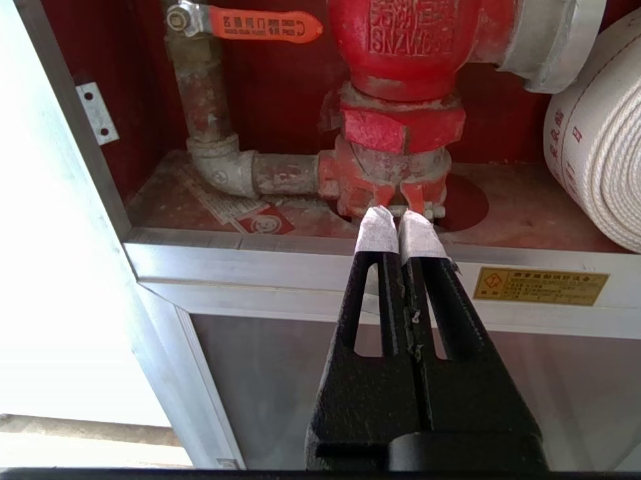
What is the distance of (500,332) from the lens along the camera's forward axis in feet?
1.122

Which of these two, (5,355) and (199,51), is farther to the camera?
(5,355)

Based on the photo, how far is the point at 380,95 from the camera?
29.1 cm

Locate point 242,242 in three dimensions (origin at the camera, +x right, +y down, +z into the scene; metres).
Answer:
(-0.057, 0.002, 0.332)

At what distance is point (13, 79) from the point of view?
264 millimetres

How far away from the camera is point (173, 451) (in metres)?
1.023

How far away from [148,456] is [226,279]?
0.915 metres

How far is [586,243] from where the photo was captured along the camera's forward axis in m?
0.320

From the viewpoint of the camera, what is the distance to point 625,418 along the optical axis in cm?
40.1

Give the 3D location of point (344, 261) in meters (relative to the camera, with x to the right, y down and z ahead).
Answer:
(0.019, 0.015, 0.318)

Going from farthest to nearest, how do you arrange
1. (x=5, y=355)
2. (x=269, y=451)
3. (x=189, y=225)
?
(x=5, y=355) > (x=269, y=451) > (x=189, y=225)

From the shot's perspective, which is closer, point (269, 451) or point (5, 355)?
point (269, 451)

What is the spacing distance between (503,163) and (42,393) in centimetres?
103.7

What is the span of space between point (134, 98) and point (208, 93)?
10.4cm

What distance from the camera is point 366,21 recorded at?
0.251m

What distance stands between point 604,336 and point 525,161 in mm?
183

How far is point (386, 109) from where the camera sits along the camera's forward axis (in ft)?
0.963

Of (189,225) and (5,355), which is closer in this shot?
(189,225)

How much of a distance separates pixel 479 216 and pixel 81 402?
3.191 ft

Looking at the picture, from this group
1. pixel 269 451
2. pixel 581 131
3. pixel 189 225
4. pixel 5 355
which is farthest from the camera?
pixel 5 355

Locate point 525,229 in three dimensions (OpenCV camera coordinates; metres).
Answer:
(0.167, -0.008, 0.340)

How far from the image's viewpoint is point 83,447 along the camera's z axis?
106.3 cm

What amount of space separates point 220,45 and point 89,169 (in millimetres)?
127
